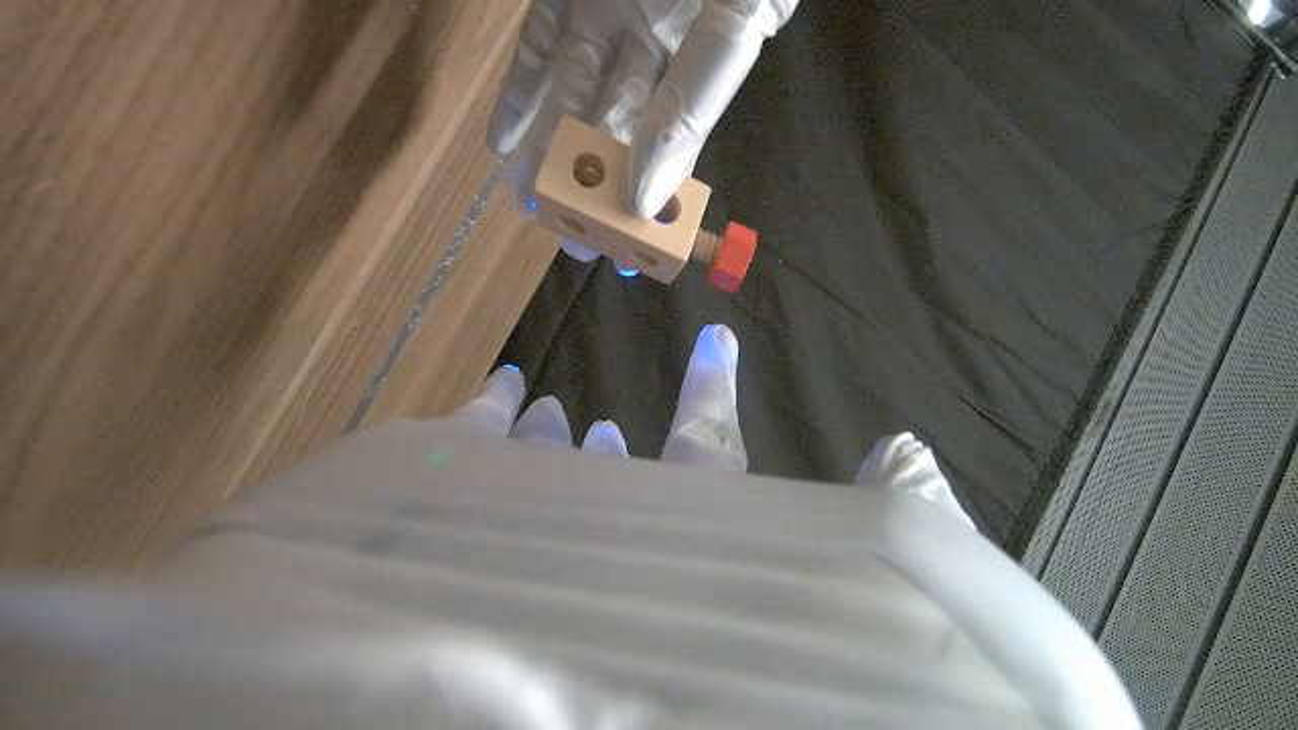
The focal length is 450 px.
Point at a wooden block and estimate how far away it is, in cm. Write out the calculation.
Position in the image: (583, 211)
Edges: (542, 164), (694, 240)
Span in the image = √((694 − 542)² + (240 − 164)²) = 170 px
Real span ≈ 6.1 cm
Distance = focal length × real span ÷ span in the image = 450 × 6.1 ÷ 170 = 16.1 cm
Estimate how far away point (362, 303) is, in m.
0.294
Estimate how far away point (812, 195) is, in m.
0.677
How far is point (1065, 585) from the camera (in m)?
1.204
